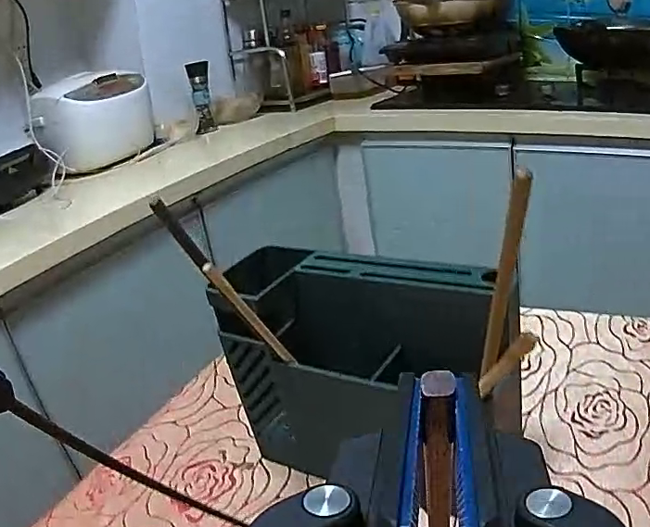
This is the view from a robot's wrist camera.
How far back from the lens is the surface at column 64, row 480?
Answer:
82.6 cm.
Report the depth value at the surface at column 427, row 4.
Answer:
125.8 cm.
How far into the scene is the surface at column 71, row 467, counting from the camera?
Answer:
83.9 cm.
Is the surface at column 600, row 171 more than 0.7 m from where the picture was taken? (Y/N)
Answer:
Y.
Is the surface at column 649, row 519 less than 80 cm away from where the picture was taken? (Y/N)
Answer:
Y.
